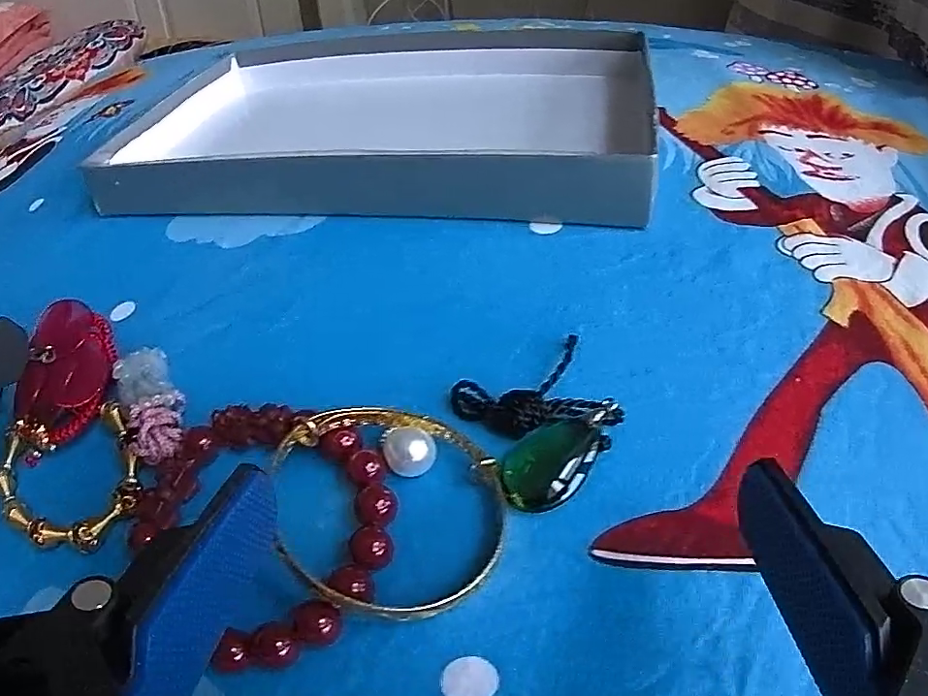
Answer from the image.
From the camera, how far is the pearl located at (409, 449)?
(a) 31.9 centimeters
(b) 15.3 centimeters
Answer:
(b) 15.3 centimeters
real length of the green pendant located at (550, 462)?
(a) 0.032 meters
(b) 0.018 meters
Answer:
(a) 0.032 meters
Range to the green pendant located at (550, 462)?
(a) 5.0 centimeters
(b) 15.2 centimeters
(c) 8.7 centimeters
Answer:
(b) 15.2 centimeters
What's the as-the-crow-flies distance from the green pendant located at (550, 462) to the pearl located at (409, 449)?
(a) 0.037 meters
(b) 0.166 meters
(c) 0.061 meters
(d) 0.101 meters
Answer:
(a) 0.037 meters
